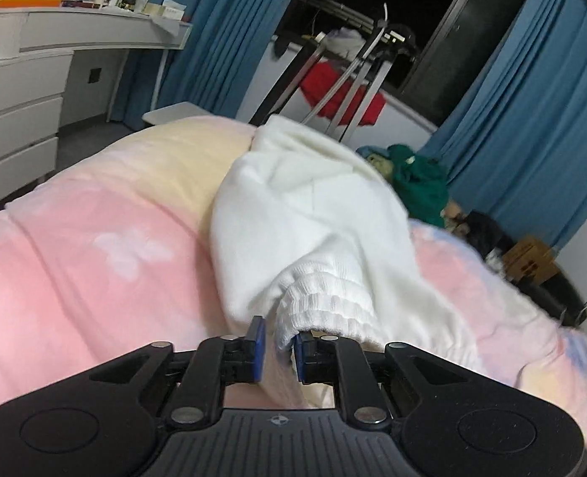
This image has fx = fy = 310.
### pixel [196, 42] further than 3.2 metres from cam
No

### depth of pixel [307, 63]
1.00 metres

### how far is it pixel [518, 108] to pixel [307, 63]
1.38 metres

### How far does the camera sit from pixel [240, 72]?
1.65 metres

### What distance is pixel [513, 137] from the camera at?
1.49 metres

### camera to pixel [385, 159] distance pls
1.58 metres

### Camera distance of pixel [422, 119]?
1.68 metres

